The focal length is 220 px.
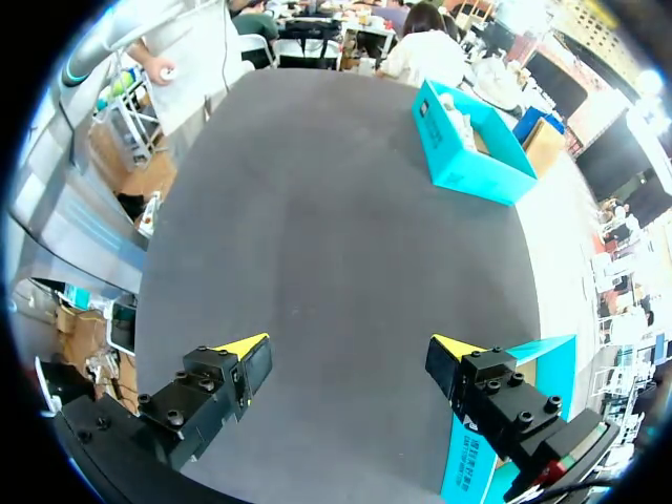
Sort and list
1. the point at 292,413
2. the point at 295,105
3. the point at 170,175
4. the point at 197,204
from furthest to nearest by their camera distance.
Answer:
1. the point at 170,175
2. the point at 295,105
3. the point at 197,204
4. the point at 292,413

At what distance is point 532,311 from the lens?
1.441ft

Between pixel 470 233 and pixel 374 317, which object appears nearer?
pixel 374 317

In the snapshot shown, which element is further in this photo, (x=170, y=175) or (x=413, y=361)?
(x=170, y=175)

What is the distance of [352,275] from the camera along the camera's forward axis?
0.388 meters

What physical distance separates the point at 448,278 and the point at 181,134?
1074 mm

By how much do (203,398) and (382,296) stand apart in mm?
354

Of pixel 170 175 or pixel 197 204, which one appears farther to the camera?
pixel 170 175

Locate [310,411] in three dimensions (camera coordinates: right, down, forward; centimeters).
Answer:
(-6.7, 25.1, 29.7)

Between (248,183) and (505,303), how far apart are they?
0.647m

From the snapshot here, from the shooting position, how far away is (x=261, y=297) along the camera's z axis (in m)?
0.347

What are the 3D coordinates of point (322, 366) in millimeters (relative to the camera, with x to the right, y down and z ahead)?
(-46, 177, 327)

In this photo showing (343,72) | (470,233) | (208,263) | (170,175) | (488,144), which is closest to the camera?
(208,263)

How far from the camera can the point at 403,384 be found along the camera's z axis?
1.104 feet

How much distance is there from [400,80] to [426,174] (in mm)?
864

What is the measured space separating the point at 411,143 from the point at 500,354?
0.605 m

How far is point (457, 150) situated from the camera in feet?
1.292

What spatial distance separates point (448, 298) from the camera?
406 millimetres

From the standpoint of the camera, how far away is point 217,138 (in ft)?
1.467

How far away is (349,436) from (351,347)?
16.8 cm

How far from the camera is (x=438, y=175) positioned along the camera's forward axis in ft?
1.563

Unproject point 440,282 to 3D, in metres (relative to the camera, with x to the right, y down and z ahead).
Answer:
(0.178, 0.049, 0.414)

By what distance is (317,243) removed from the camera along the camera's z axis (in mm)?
397
